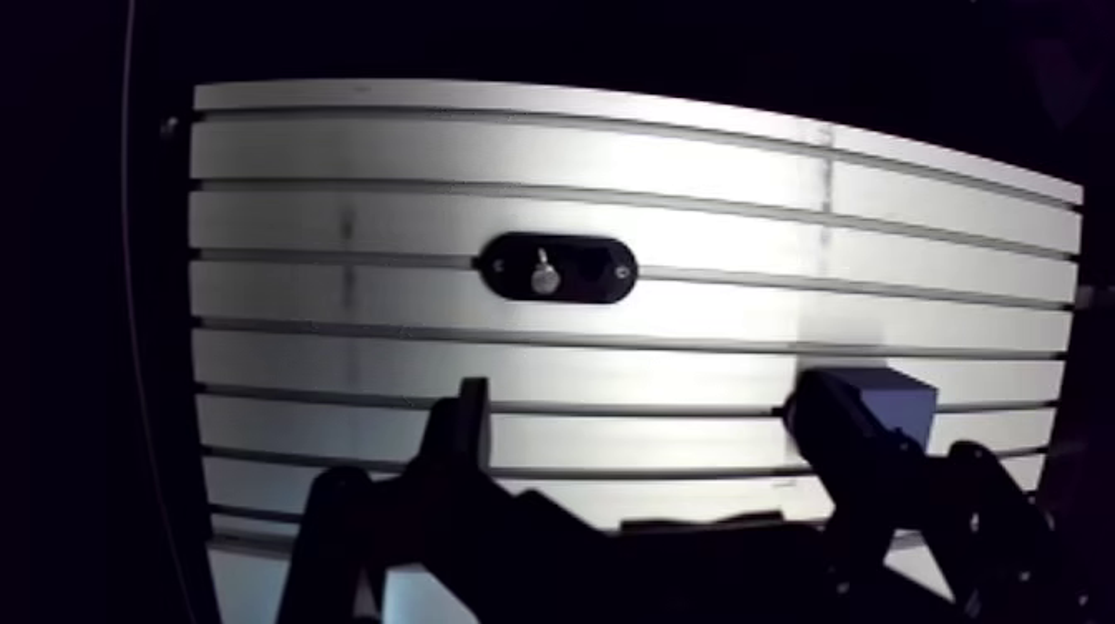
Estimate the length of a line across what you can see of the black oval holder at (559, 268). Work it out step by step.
True size ≈ 4.4 cm
Edges: (553, 300), (556, 234)
Size in the image = √((556 - 553)² + (300 - 234)²) = 66 px
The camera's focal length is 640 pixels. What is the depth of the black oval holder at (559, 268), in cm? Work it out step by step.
Distance = focal length · true size / size in the image = 640 · 4.4 / 66 = 42.7 cm
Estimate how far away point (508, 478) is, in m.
0.454
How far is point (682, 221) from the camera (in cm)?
43.1
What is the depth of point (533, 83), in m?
0.411
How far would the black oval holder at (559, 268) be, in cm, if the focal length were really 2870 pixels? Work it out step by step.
Distance = focal length · true size / size in the image = 2870 · 4.4 / 66 = 191.3 cm
